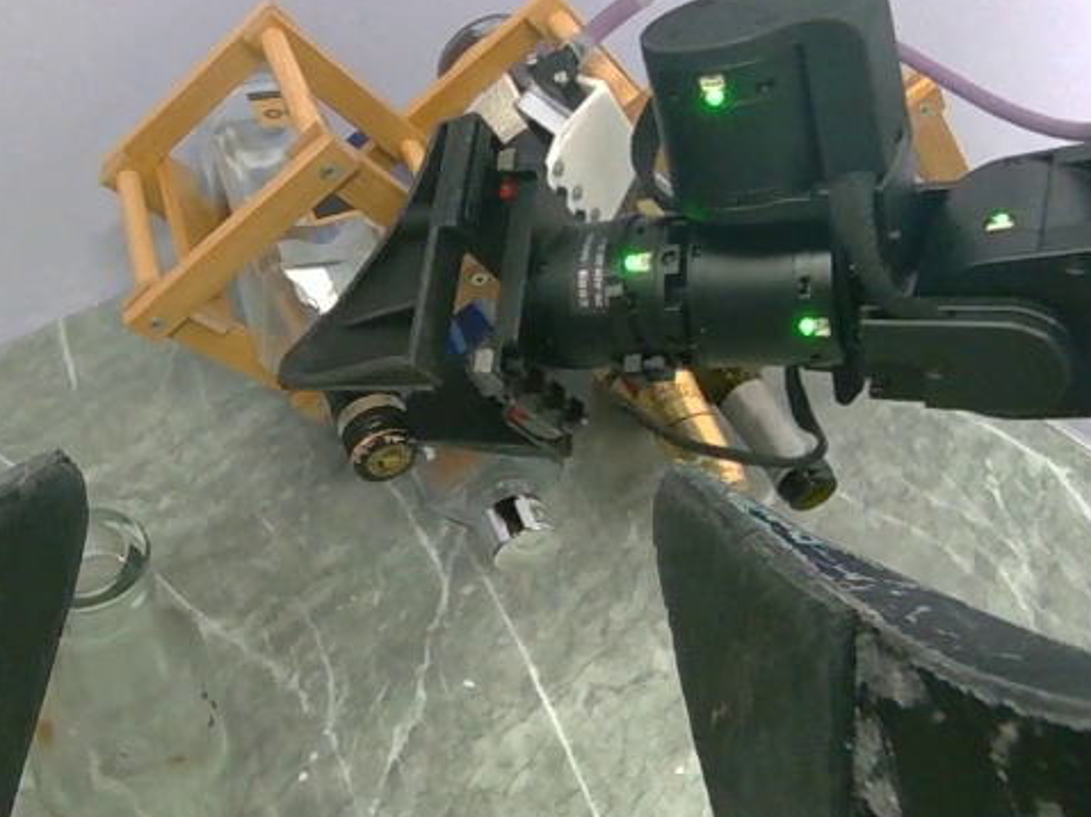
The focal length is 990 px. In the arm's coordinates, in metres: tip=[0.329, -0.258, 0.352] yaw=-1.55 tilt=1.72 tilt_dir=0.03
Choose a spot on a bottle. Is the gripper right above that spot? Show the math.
Bottle: at (128, 740)
Spot straight below the gripper: below the picture
Error right in the picture ≈ -0.095 m
Error up in the picture ≈ 0.119 m
Picture right, in the arm's axes = (cos(yaw), sin(yaw)) = (cos(-1.55), sin(-1.55)) = (0.021, -1.000)
Picture up, in the arm's axes = (-sin(yaw), cos(yaw)) = (1.000, 0.021)
Move = error right × picture right + error up × picture up = -0.095 × (0.021, -1.000) + 0.119 × (1.000, 0.021) = (0.117, 0.097) m
Target = tip + move = (0.329, -0.258) + (0.117, 0.097) = (0.446, -0.161) m
Length of the move = √(0.117² + 0.097²) = 0.152 m
Lined up (within 0.02 m)? 0.152 ≥ 0.02, so no
